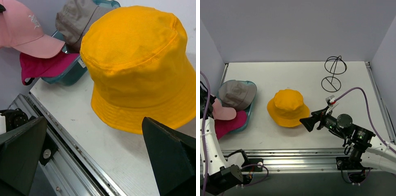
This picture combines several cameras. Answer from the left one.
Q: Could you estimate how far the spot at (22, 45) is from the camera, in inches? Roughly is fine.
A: 20 inches
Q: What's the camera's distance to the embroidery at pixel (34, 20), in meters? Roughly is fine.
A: 0.51 meters
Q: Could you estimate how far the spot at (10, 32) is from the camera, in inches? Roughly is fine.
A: 18 inches
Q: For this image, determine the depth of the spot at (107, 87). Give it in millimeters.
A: 246 millimeters
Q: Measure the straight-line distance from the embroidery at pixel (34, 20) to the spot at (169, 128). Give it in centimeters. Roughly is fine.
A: 55 centimeters
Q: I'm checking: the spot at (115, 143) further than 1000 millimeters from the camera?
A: No
